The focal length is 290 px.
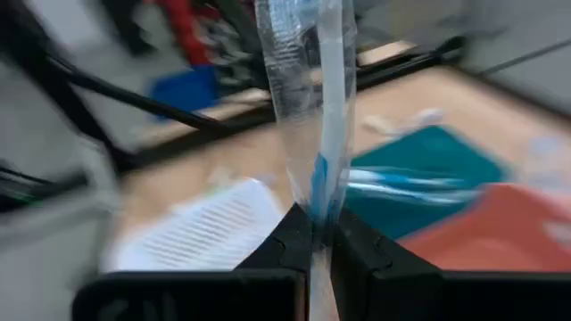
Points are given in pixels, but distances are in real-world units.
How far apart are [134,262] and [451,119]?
1.740 feet

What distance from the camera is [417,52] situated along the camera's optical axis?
67.0cm

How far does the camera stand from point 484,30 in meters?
2.581

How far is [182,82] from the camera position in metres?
2.233

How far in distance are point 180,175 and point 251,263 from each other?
0.532 metres

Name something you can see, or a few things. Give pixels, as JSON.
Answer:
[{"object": "wrapped blue-and-white toothbrush", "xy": [314, 99]}]

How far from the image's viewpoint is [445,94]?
55.8 cm

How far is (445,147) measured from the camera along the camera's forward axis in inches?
15.53

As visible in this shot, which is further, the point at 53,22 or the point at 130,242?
the point at 53,22

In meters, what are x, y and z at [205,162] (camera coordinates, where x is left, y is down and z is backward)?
(0.158, 0.000, -0.568)

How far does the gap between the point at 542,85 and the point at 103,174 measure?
2.432 meters

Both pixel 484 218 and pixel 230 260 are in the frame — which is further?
pixel 230 260

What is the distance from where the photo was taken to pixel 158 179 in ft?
1.839

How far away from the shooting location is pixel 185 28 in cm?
218.4

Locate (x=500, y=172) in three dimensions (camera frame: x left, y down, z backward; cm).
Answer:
(-23.9, 1.1, -32.0)

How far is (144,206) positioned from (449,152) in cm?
49.7

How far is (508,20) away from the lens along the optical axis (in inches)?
103.22
